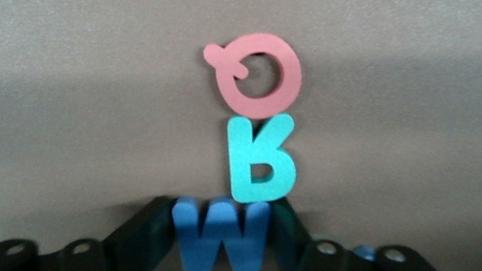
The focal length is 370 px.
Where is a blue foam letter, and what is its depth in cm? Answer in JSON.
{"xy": [243, 245], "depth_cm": 14.2}
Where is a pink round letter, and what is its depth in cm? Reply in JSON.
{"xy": [224, 59], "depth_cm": 13.9}
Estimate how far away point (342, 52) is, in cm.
14.5
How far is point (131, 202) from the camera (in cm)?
14.6
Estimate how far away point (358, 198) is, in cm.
14.9
